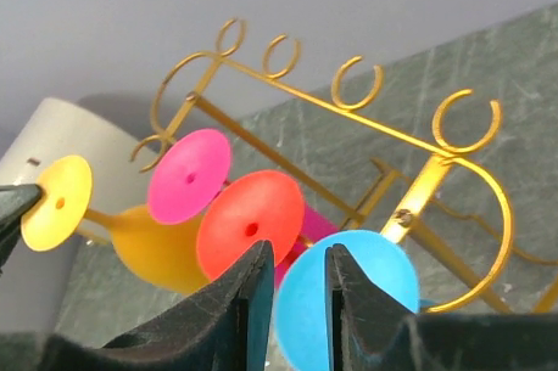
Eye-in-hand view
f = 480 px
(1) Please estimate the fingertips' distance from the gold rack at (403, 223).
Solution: roughly 9.6 centimeters
